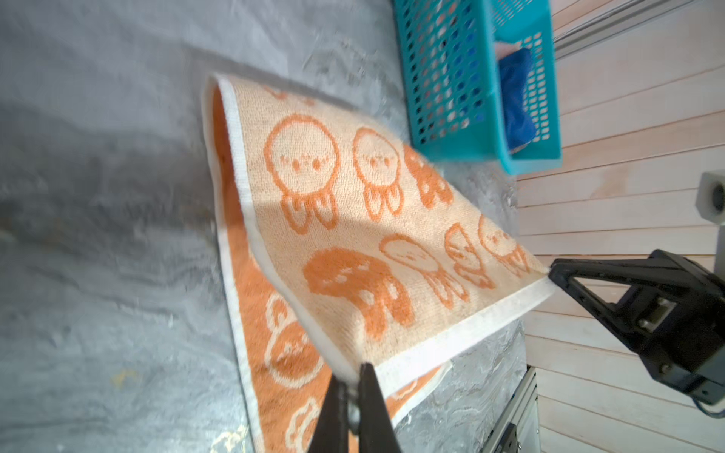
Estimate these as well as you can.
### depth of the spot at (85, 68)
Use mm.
Roughly 120 millimeters.

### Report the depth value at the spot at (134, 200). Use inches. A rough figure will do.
That's 5 inches.

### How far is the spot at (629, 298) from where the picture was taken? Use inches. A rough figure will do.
Maybe 9 inches.

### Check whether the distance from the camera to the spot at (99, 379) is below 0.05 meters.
nope

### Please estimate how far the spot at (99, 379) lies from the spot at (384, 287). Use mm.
Roughly 142 millimeters in a straight line.

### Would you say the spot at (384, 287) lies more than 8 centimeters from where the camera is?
yep

